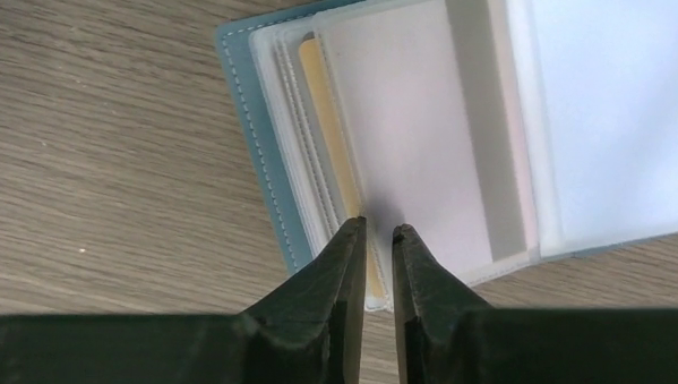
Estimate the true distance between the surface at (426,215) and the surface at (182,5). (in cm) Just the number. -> 10.0
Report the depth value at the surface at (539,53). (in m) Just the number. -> 0.143
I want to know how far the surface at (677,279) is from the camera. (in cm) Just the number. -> 17.5
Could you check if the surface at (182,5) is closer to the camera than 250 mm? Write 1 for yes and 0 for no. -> 1
